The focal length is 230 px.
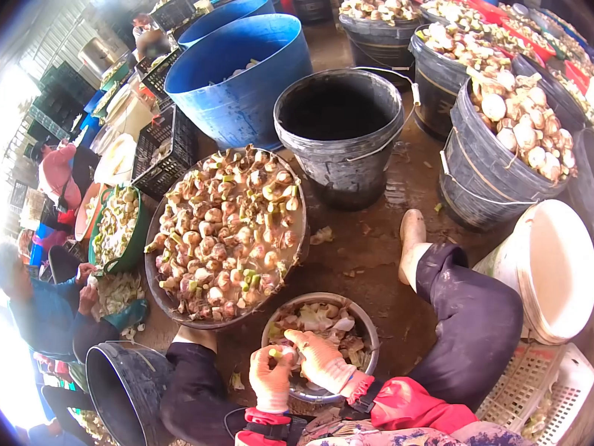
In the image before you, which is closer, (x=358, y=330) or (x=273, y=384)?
(x=273, y=384)

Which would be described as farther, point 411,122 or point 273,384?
point 411,122

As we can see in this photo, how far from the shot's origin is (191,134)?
114.3 centimetres

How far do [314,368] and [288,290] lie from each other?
405mm

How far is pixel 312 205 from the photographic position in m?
0.83

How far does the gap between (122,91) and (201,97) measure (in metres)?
1.75

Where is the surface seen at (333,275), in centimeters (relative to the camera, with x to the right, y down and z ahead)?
(11.6, 16.6, 71.6)

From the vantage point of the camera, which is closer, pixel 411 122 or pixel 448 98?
pixel 448 98

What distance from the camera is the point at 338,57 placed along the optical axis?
178.7 cm

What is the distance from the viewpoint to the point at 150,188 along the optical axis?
101.6 centimetres

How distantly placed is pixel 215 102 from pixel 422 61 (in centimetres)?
68.8

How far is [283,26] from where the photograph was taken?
30.74 inches

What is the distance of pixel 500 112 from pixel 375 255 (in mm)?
565

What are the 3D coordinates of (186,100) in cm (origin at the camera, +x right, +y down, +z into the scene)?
(-39.5, -43.6, 66.8)

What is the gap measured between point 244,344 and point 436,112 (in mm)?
1078

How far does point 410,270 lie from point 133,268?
1.27 meters

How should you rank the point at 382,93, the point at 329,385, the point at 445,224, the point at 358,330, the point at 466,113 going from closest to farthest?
the point at 329,385, the point at 466,113, the point at 382,93, the point at 358,330, the point at 445,224

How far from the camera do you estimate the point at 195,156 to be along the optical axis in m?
1.11

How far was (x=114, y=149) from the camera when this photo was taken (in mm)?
1105

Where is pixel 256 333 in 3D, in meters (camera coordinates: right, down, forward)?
(-0.137, 0.365, 0.696)

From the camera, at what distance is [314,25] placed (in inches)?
58.60

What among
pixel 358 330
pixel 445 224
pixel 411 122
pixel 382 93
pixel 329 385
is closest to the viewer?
pixel 329 385

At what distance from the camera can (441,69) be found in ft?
1.53
